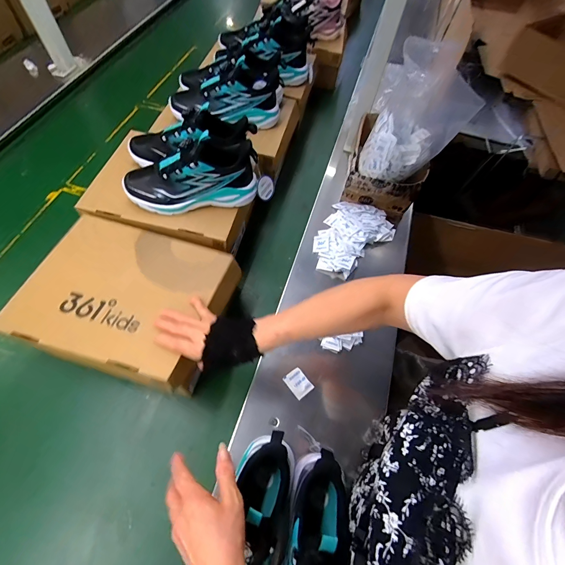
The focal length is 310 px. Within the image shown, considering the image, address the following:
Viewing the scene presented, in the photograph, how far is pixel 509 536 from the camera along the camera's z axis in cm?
15.9

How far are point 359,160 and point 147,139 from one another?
1.466 ft

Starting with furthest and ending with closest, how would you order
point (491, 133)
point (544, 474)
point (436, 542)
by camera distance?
1. point (491, 133)
2. point (436, 542)
3. point (544, 474)

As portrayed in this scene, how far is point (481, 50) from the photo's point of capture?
3.589 ft

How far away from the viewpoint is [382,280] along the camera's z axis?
37.8 cm

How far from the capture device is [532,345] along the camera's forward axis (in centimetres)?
20.3

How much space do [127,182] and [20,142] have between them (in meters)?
0.491

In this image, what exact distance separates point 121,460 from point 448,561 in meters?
0.478

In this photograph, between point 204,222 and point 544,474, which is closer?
point 544,474

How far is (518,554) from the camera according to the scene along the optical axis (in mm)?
152

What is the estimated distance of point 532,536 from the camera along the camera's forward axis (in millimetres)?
151

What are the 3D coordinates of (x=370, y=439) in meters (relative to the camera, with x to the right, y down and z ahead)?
(0.150, 0.268, 0.522)

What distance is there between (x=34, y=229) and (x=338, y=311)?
711 mm

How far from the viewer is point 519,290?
229 millimetres

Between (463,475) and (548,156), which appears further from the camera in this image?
(548,156)

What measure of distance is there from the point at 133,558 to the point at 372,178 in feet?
2.520

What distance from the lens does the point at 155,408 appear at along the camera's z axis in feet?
1.720

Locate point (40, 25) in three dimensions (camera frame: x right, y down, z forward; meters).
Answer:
(-0.654, -0.694, 0.824)

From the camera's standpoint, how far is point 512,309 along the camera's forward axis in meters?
0.227

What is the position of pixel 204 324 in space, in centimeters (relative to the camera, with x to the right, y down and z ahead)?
(-11.3, 6.1, 44.3)

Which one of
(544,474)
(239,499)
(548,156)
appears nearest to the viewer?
(544,474)

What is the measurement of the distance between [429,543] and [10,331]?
1.863 ft

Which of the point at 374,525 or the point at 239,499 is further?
the point at 239,499
